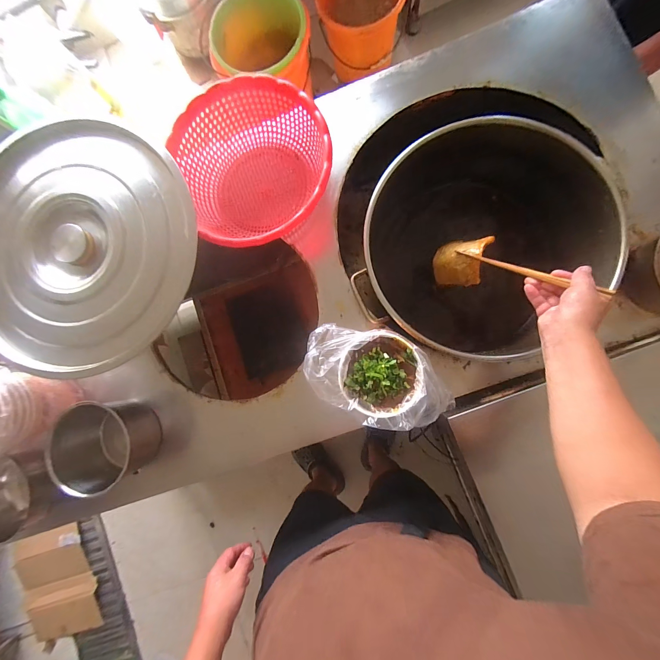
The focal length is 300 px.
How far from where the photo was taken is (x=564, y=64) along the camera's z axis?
1.917 ft

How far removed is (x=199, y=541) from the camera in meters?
1.341

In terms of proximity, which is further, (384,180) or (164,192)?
(384,180)

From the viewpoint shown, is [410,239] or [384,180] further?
[410,239]

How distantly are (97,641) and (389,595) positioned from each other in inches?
72.73

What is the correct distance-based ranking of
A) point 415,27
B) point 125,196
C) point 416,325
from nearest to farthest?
point 125,196, point 416,325, point 415,27

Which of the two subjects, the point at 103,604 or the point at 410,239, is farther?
the point at 103,604

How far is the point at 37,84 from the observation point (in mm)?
1167

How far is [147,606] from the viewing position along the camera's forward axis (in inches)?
53.44

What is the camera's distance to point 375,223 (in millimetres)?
682

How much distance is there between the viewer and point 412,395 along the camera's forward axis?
17.56 inches

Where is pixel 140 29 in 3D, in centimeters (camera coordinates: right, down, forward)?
(-89.4, -141.5, 142.1)

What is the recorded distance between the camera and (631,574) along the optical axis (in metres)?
0.217

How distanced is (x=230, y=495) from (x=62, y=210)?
1219 millimetres

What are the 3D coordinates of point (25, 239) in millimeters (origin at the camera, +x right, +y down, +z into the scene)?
(-484, -144, 479)

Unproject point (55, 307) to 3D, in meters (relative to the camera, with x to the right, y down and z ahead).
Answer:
(-0.422, -0.034, 0.464)

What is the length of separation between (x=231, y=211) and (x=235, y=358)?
38.5 cm

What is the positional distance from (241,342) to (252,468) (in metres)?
0.720

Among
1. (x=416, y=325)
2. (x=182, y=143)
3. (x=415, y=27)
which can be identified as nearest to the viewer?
(x=182, y=143)

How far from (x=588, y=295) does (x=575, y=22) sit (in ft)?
1.822

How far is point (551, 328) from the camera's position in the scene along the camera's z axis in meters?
0.413

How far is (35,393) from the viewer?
54.2 centimetres

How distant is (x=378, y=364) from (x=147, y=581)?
1671mm
